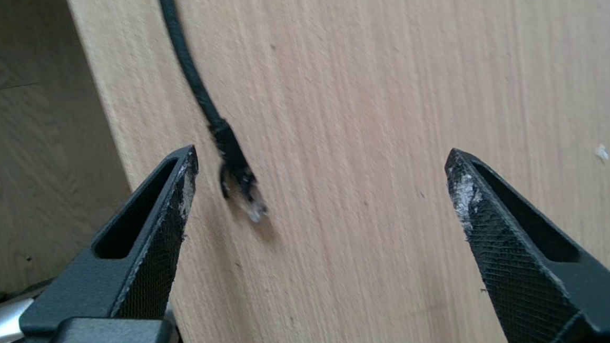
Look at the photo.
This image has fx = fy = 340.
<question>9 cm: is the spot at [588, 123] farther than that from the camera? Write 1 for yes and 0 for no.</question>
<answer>1</answer>
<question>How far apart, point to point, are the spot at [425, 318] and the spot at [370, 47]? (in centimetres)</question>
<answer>Approx. 14.7 cm.</answer>
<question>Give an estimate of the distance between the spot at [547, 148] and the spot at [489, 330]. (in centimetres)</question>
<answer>Approx. 11.5 cm.</answer>
